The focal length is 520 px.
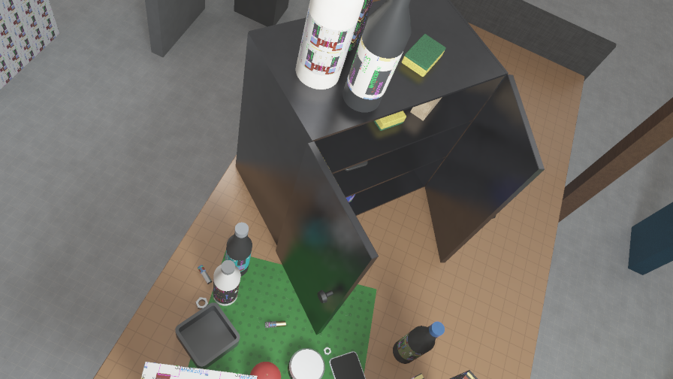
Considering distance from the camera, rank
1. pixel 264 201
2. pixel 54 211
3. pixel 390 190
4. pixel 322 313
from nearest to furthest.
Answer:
pixel 322 313, pixel 264 201, pixel 390 190, pixel 54 211

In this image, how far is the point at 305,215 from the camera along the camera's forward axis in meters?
1.085

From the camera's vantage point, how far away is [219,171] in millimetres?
2270

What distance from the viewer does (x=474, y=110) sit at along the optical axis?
127.9 cm

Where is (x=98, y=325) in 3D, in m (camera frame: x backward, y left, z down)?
(-1.866, 0.848, 0.486)

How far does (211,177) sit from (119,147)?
40.5 cm

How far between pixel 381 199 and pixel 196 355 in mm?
657

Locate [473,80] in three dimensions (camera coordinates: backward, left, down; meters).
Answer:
(-1.119, -0.293, -0.232)

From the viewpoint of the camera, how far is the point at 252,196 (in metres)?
1.436

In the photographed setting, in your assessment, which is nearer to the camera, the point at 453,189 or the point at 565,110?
the point at 453,189

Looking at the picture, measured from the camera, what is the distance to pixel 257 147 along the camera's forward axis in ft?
4.105

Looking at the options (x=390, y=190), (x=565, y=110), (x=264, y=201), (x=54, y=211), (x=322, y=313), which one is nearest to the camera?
(x=322, y=313)

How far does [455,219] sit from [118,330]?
1.272m

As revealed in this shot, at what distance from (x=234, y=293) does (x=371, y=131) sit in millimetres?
497

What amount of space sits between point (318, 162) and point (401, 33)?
261 mm

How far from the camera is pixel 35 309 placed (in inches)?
72.77

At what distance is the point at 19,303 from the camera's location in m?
1.846

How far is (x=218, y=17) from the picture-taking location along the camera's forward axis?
2703 mm

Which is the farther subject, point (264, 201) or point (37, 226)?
point (37, 226)

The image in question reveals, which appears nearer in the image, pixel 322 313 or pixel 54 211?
pixel 322 313

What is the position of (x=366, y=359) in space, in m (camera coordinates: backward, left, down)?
(-1.302, -0.076, 0.421)

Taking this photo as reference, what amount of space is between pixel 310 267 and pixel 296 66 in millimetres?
438

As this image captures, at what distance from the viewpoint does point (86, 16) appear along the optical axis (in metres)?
2.524
